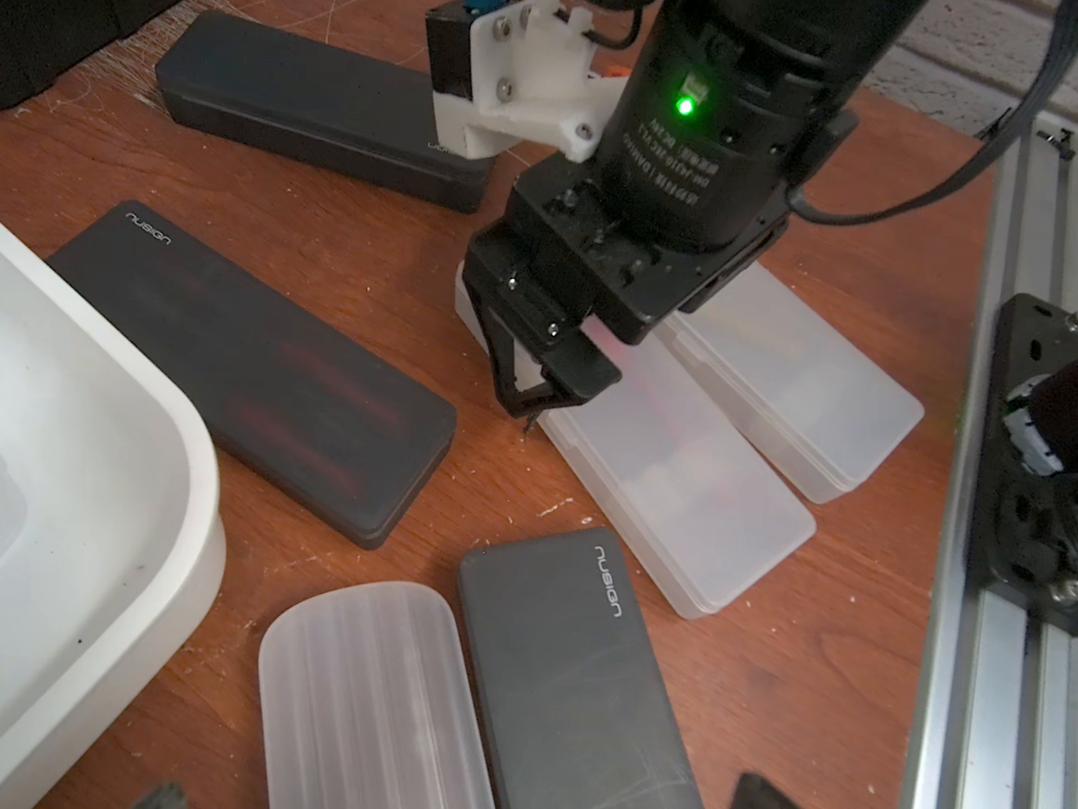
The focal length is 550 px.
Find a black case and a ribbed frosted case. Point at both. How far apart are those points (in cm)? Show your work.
Black case: pixel (590, 743), depth: about 19.6 cm
Ribbed frosted case: pixel (370, 769), depth: about 19.5 cm
Difference in the image plane: about 7.9 cm
Depth difference = 19.6 - 19.5 = 0.1 cm
Straight-line distance = sqrt(difference in the image plane^2 + depth difference^2) = sqrt(7.9^2 + 0.1^2) = 7.9 cm
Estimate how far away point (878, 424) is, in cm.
27.6
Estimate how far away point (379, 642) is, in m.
0.210
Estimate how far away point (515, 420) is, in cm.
27.6
